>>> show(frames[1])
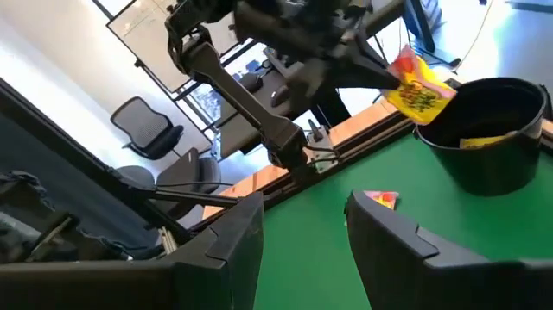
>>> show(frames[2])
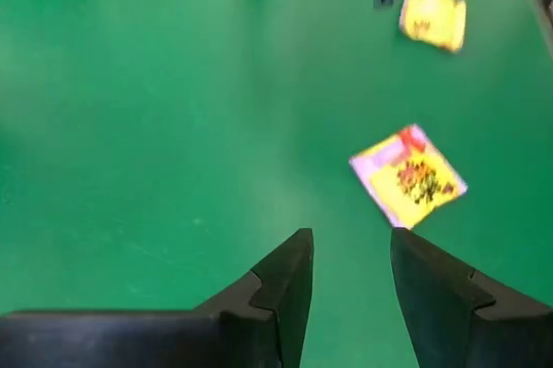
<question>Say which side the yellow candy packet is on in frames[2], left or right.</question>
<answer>right</answer>
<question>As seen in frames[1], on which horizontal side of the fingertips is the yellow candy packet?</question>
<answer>right</answer>
